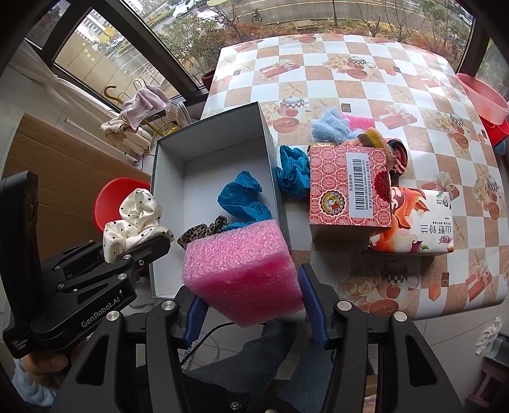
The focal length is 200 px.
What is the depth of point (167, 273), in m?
0.296
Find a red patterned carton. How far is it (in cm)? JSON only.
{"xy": [350, 187], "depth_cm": 15.7}
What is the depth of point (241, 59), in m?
0.442
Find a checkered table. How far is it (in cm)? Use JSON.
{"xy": [350, 79], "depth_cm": 33.5}
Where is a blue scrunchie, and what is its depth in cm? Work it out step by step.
Pixel: (242, 200)
Edges: (219, 205), (260, 194)
Size in the image = sqrt((260 - 219)^2 + (205 - 194)^2) = 42 px
Real size: about 7.4 cm
Distance from the camera = focal length * real size / size in the image = 200 * 7.4 / 42 = 35.2 cm
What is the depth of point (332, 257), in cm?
28.7
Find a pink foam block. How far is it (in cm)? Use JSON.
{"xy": [242, 270], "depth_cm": 7.7}
